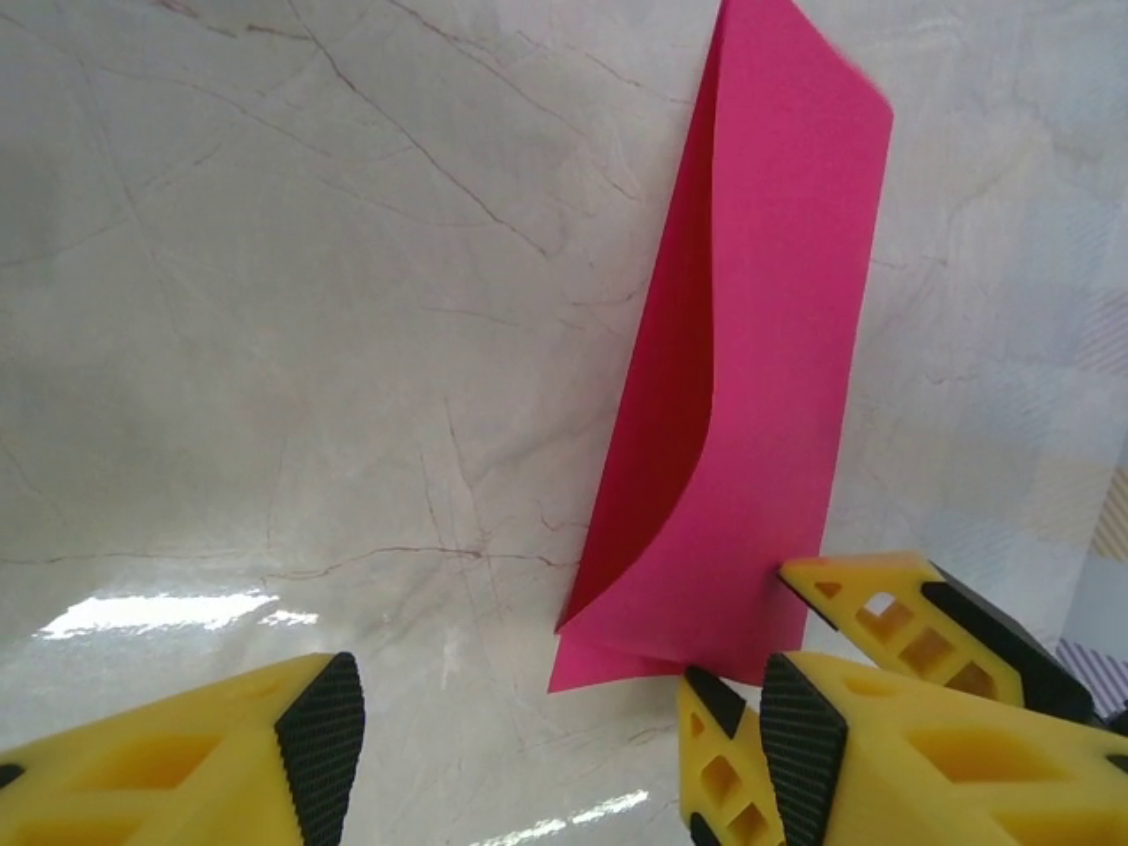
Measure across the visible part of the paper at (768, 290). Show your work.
Physical size ≈ 19.0 cm
Endpoints: (668, 673), (833, 48)
Apparent size = √((833 - 668)² + (673 - 48)²) = 646 px
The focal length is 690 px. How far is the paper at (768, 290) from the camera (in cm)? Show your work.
Depth = focal length × physical size / apparent size = 690 × 19.0 / 646 = 20.3 cm
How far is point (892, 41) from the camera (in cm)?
21.8
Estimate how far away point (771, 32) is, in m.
0.18
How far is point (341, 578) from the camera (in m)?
0.13
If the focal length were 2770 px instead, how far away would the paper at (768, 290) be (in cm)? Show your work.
Depth = focal length × physical size / apparent size = 2770 × 19.0 / 646 = 81.5 cm
